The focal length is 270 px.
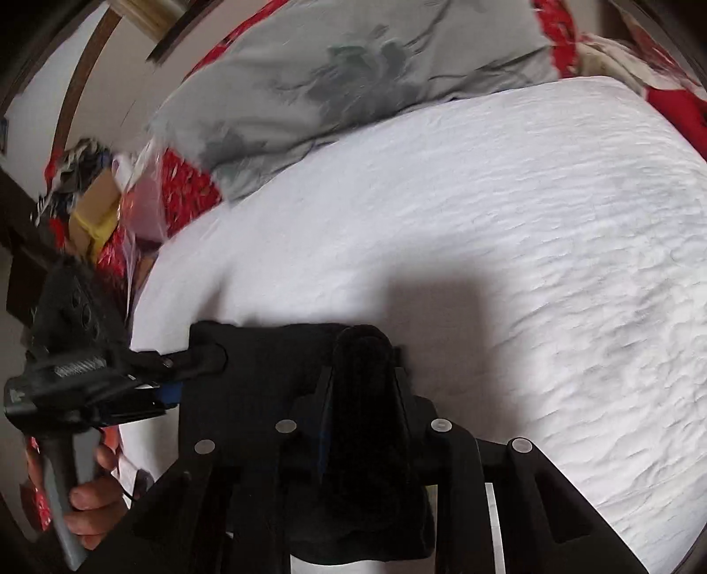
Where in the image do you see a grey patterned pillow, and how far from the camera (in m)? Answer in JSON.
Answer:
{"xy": [353, 75], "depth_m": 0.264}

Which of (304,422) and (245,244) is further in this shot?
(245,244)

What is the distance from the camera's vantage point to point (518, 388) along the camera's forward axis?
12.8 cm

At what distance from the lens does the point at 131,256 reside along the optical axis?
2.027 feet

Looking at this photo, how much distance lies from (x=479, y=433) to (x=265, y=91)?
1.474 ft

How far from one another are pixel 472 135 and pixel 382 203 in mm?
128

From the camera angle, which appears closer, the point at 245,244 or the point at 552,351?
the point at 552,351

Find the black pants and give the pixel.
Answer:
[256,366]

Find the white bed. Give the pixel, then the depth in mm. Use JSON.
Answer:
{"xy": [486, 220], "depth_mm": 180}

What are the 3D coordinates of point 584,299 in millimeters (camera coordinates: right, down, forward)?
(136, -3, 124)

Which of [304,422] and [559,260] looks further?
[559,260]

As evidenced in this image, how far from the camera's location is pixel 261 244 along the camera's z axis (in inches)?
12.18

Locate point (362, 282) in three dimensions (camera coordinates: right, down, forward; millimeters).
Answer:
(2, -17, 211)

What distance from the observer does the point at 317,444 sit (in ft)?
0.233

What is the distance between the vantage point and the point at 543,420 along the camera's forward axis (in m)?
0.113

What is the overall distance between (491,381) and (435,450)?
8.5 centimetres

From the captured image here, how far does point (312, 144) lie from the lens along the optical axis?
39.3 cm

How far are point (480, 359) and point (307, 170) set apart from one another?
13.40 inches

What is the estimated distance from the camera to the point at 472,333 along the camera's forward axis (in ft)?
0.507

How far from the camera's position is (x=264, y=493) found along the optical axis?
5.0 centimetres
